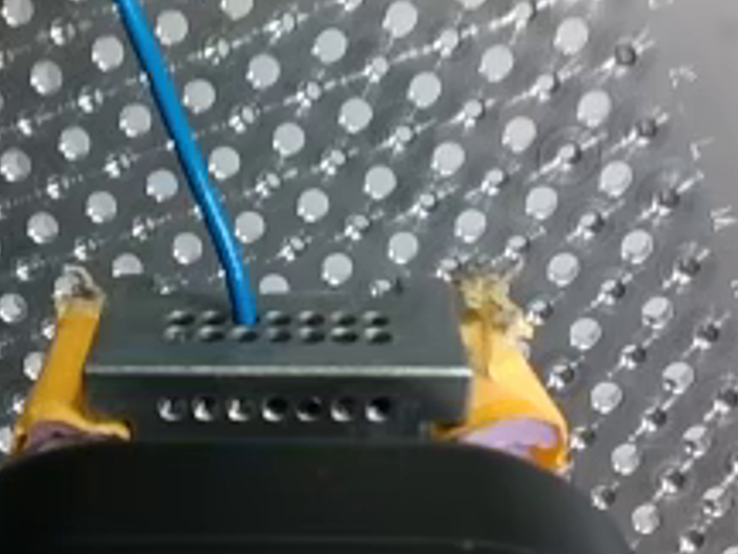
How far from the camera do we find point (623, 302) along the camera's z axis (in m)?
0.29

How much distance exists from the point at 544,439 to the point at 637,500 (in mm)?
205

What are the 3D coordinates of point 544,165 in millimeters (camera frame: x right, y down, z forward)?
(48, -30, 286)

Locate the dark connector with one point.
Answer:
(271, 357)

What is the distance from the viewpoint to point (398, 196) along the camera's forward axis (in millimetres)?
291

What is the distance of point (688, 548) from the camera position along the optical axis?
1.030 ft

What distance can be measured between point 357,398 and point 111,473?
0.117 ft

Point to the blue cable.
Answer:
(152, 76)

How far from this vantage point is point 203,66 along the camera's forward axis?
284mm

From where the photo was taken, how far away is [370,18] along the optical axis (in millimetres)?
278

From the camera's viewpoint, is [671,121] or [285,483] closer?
[285,483]

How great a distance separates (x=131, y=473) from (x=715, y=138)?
233 millimetres

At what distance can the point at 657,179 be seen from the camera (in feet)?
0.94

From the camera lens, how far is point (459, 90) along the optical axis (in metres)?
0.28

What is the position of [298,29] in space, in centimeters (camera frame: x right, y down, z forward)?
(-1.9, -6.8, 28.0)

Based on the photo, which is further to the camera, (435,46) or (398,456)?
(435,46)

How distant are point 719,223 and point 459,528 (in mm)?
227

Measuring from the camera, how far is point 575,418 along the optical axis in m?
0.30

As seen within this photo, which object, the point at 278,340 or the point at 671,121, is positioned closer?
the point at 278,340
